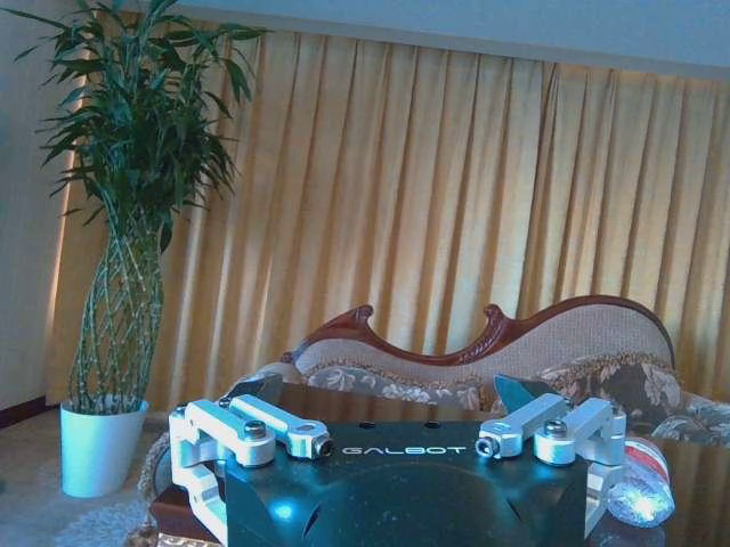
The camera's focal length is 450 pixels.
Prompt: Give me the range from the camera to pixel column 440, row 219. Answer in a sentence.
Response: It's about 2.52 meters away.

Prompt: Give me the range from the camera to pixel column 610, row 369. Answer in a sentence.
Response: It's about 1.70 meters away.

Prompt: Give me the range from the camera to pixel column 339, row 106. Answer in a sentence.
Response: It's about 2.54 meters away.

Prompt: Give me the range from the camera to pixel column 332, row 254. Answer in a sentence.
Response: It's about 2.54 meters away.

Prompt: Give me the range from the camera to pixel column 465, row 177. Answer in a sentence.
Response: It's about 2.52 meters away.

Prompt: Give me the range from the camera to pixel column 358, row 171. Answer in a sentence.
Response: It's about 2.54 meters away.

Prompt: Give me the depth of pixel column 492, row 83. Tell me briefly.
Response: About 2.52 meters.

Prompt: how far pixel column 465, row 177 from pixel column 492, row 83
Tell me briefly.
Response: About 0.55 meters.

